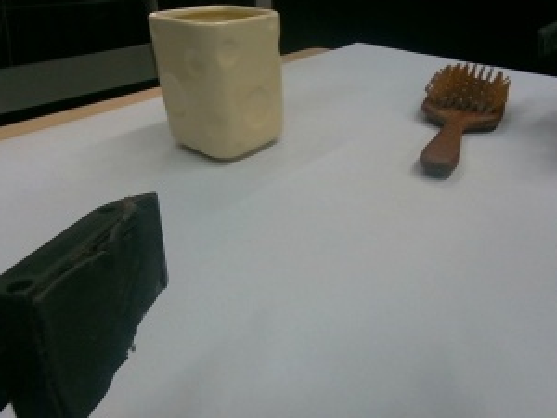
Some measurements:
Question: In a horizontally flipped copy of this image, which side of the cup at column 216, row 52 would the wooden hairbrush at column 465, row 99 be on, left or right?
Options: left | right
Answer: left

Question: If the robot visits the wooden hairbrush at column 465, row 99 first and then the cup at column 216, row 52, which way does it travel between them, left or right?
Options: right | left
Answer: left

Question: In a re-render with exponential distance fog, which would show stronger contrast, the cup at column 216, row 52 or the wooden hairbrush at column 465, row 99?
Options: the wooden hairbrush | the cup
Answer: the cup

